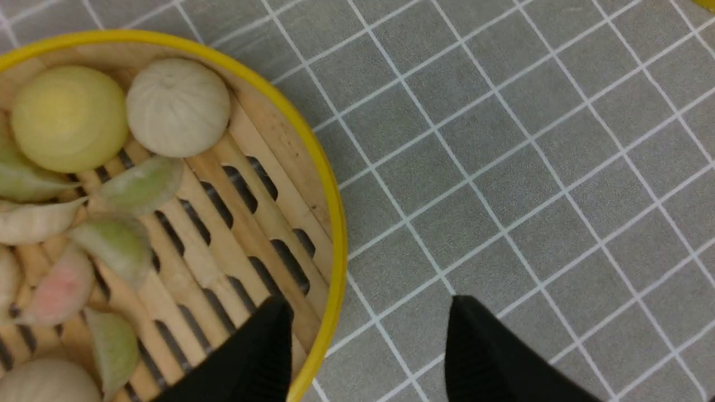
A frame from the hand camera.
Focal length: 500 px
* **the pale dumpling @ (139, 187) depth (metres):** 0.259
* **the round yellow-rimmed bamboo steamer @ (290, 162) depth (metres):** 0.268
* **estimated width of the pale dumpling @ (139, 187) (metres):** 0.024
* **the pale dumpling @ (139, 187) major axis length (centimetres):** 4.3
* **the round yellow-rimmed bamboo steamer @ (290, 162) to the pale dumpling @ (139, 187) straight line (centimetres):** 7.7
